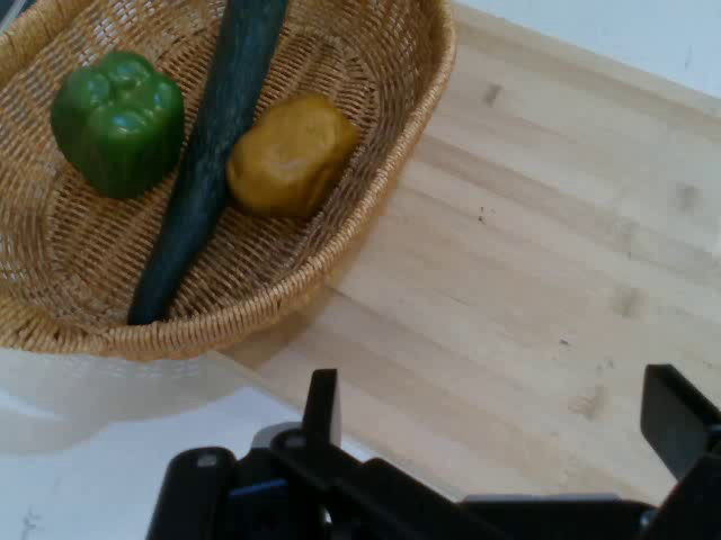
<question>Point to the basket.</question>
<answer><68, 325></answer>
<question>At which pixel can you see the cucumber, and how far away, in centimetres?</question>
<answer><210, 159>, 42.3 centimeters</answer>
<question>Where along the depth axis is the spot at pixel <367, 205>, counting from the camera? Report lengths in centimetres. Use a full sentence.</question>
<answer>The camera depth at the spot at pixel <367, 205> is 37.2 centimeters.</answer>
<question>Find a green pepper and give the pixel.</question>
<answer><117, 119></answer>
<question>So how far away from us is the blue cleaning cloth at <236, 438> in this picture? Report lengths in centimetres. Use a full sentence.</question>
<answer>No blue cleaning cloth in view, so I can't say.</answer>
